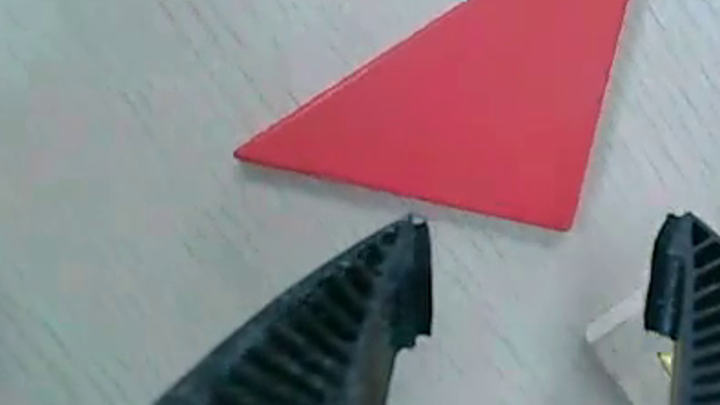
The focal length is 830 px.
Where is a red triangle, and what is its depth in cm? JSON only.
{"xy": [471, 84], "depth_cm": 16.5}
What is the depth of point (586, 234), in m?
0.170
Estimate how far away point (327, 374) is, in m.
0.096
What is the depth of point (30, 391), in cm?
17.5
